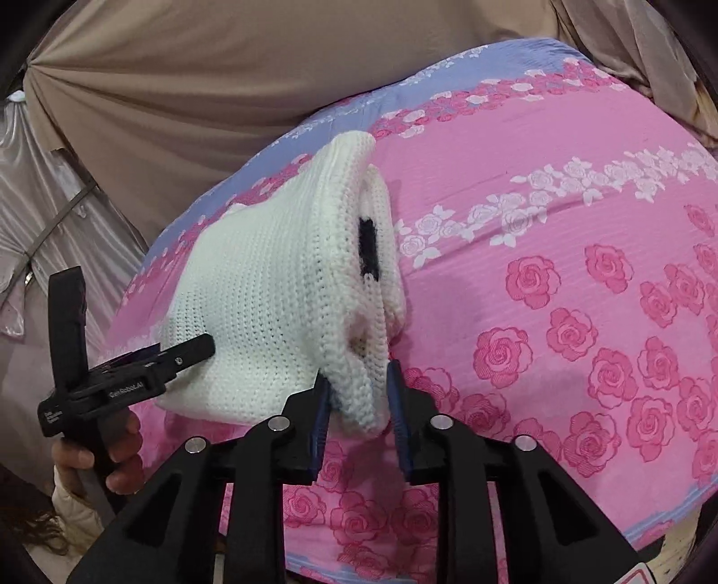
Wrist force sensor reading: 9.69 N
Please identify which of the point at 350,196 and the point at 213,206 is nearest the camera. Reply in plain English.
The point at 350,196 and the point at 213,206 differ in depth, and the closer of them is the point at 350,196.
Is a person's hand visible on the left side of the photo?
Yes, it is
How far away does the pink rose-patterned bedspread located at 561,315 sit from the point where this was shot? No need to be exact. Reply in plain English.
The photo places the pink rose-patterned bedspread located at 561,315 at a depth of 127 millimetres.
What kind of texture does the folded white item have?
A chunky knit texture
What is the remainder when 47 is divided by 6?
The remainder is 5.
Let me know the depth of the white knitted garment located at 269,288. No need to be exact. Reply in plain English.
From the look of it, the white knitted garment located at 269,288 is 163 millimetres from the camera.
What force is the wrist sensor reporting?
The wrist sensor is reporting 9.69 N.
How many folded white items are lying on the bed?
There is one folded white item on the bed.
